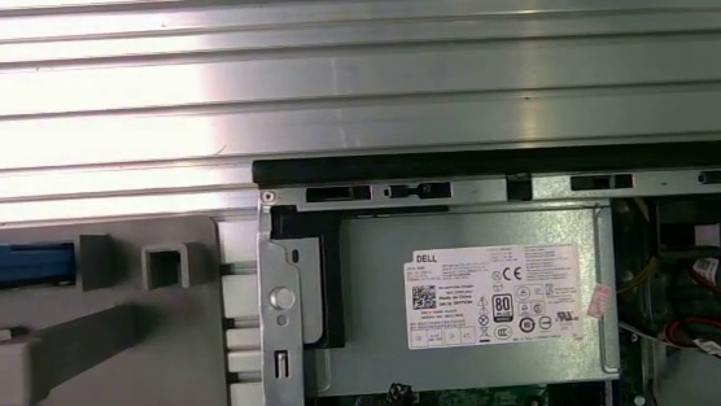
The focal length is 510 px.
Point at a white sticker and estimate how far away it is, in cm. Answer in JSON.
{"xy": [510, 293], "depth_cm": 22.3}
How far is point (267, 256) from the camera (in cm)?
20.7
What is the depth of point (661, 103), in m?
0.388
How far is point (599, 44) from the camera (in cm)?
38.9
